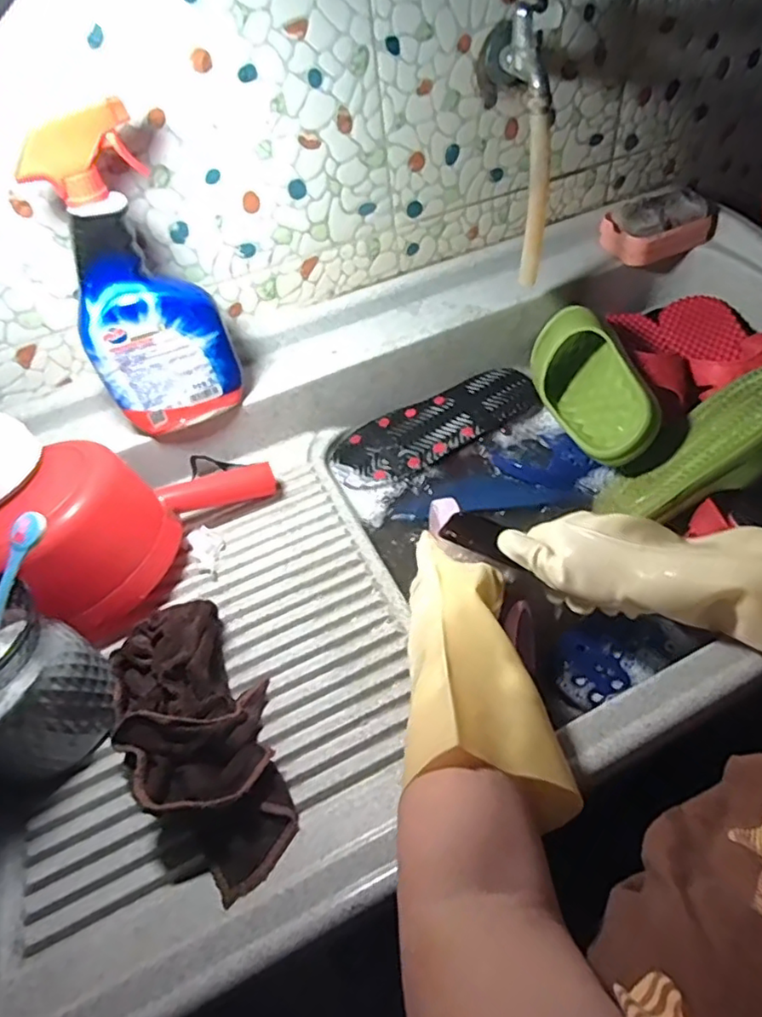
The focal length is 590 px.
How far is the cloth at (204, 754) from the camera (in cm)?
42.5
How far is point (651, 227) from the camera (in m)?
0.709
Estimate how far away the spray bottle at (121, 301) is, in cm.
52.2
